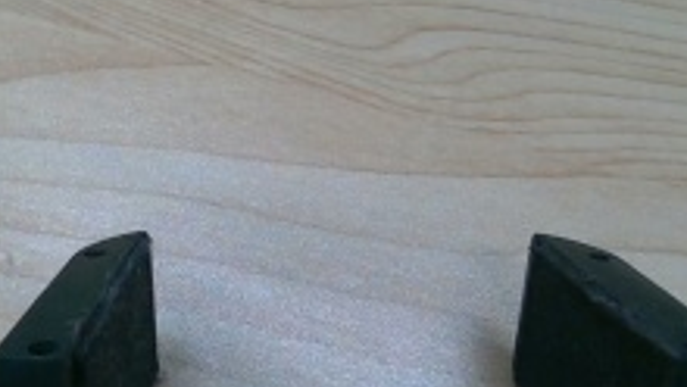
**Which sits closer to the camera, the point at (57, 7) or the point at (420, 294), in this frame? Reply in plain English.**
Checking the point at (57, 7) against the point at (420, 294), the one with less depth is the point at (420, 294).

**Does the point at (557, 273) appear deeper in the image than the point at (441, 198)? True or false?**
false

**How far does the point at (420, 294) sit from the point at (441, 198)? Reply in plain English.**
From the point at (441, 198) to the point at (420, 294) it is 20 mm.

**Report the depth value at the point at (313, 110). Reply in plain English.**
Judging by eye, the point at (313, 110) is 134 mm from the camera.

